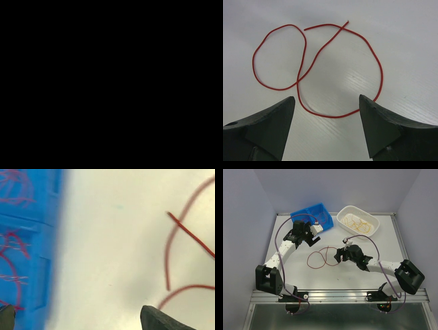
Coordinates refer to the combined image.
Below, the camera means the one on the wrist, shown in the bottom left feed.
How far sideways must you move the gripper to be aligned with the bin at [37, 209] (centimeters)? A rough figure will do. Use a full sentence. The sideways correction needed to align the end effector with the bin at [37, 209] is 5 centimeters to the left.
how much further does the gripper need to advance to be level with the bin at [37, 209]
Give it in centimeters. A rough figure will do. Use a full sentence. In the gripper's forward direction, the gap from the tips to the bin at [37, 209] measures 17 centimeters.
